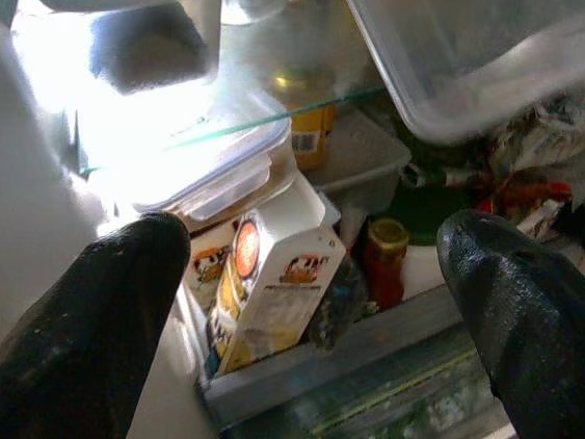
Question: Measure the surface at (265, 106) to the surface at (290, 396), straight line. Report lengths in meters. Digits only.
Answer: 0.31

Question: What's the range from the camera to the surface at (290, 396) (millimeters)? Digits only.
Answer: 452

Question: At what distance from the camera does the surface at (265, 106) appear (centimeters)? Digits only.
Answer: 29

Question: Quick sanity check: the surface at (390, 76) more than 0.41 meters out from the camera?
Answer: no

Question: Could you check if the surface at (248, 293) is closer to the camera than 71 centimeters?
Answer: yes

